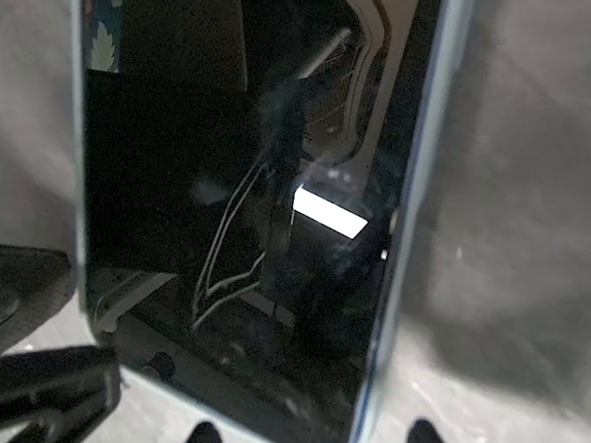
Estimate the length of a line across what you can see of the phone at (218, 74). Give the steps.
Physical span ≈ 7.3 cm
Edges: (75, 74), (451, 74)
Apparent span = 451 - 75 = 376 px
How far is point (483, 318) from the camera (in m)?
0.10
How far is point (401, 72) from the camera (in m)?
0.09
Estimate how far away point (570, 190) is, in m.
0.09
